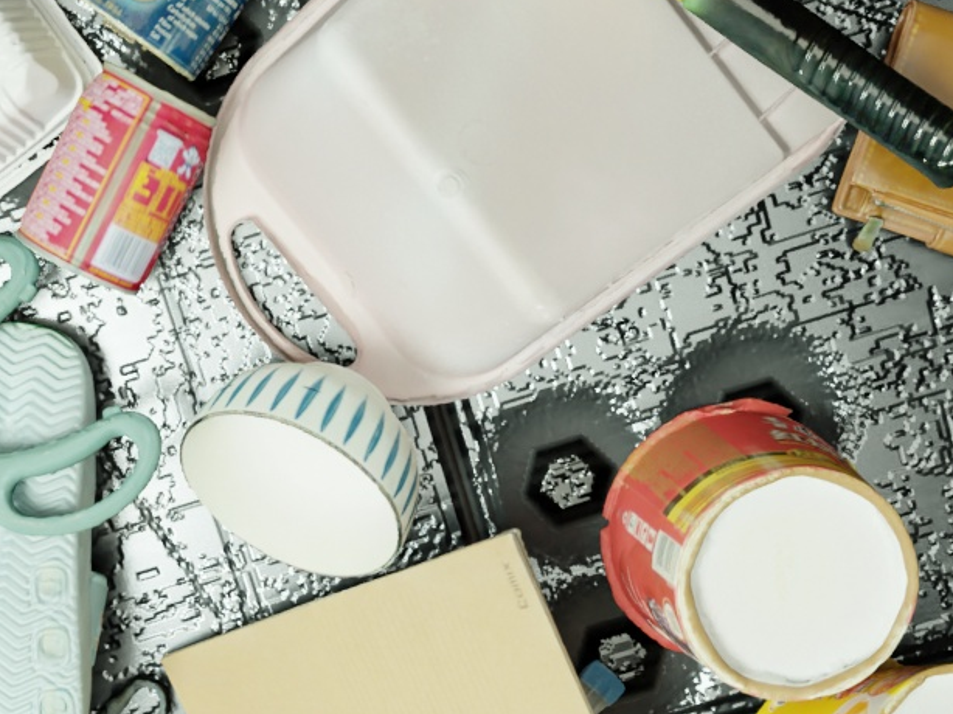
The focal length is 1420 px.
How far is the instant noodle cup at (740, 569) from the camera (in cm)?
68.3
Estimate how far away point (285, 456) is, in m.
0.656
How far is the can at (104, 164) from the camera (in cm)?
67.9
